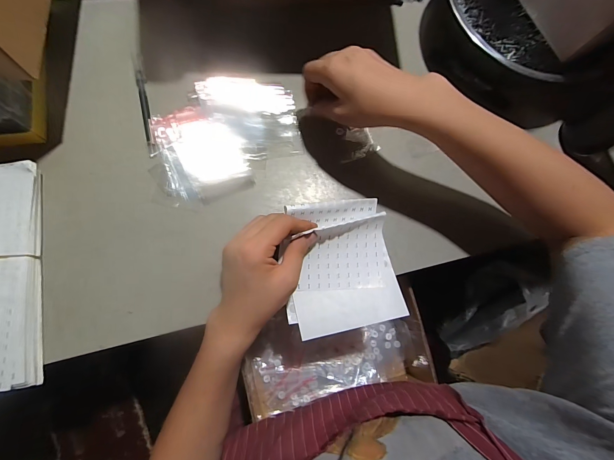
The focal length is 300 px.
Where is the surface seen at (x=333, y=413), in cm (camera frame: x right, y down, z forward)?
(2.8, 19.9, 32.4)

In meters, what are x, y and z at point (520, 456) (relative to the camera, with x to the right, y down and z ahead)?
(0.150, 0.160, 0.214)

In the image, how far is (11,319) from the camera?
0.30m

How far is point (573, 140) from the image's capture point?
461 millimetres

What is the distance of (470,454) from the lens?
22.2 centimetres

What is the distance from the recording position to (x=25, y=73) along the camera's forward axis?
0.29 meters

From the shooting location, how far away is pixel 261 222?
289 millimetres

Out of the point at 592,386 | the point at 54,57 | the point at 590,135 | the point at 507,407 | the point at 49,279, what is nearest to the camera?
the point at 592,386

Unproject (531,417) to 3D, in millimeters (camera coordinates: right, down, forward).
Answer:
(183, 154, 250)

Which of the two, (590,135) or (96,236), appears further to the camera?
(590,135)

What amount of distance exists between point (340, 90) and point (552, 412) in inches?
13.12

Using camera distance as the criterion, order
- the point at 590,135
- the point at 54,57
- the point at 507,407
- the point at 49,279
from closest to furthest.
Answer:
the point at 507,407, the point at 49,279, the point at 54,57, the point at 590,135

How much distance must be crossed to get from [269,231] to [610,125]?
1.603 ft

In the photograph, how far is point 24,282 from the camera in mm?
311

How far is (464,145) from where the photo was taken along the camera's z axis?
0.30m

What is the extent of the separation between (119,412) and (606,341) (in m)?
0.73

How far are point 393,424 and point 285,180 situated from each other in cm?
28.4

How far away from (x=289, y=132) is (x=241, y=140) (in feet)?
0.20

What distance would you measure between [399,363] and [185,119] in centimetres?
46.7

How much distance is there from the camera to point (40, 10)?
301mm

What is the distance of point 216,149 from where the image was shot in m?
0.37

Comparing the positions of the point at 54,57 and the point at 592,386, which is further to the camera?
the point at 54,57
